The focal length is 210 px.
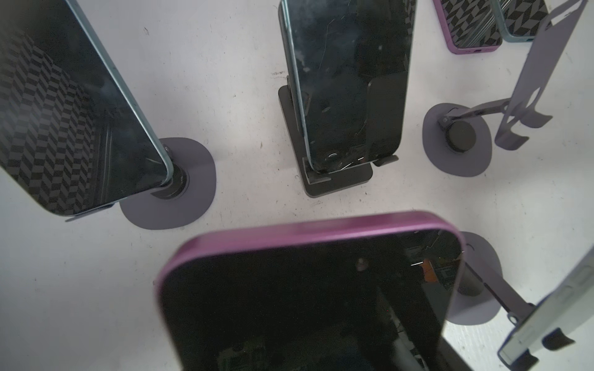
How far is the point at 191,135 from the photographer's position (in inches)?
8.12

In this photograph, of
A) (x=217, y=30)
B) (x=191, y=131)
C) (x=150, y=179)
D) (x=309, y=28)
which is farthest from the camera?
(x=217, y=30)

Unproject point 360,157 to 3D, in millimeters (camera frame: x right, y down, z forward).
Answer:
(32, -32, 159)

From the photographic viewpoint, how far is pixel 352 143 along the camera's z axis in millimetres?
151

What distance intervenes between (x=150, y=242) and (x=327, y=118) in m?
0.183

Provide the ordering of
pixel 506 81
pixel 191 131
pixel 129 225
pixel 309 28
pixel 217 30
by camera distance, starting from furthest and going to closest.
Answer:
pixel 506 81 > pixel 217 30 > pixel 191 131 > pixel 129 225 > pixel 309 28

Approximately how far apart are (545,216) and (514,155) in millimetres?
70

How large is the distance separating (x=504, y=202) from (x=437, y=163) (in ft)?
0.269

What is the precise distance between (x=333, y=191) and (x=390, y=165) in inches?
2.73

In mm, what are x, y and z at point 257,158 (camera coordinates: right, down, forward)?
(-61, -41, 209)

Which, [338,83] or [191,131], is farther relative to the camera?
[191,131]

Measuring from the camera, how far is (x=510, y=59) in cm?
27.2

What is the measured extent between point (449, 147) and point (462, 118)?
1.20 inches

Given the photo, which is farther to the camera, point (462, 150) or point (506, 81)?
point (506, 81)

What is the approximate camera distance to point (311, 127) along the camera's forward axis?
13.8cm

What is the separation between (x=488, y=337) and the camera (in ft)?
0.644

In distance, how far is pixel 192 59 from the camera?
0.224 m

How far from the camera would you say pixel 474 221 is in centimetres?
21.9

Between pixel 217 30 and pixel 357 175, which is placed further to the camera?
pixel 217 30

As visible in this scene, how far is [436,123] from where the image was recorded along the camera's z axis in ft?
0.782

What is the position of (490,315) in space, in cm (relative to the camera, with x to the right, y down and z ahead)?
(16.5, 10.2, 20.0)

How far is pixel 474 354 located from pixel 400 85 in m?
0.230

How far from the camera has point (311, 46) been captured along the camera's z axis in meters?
0.114
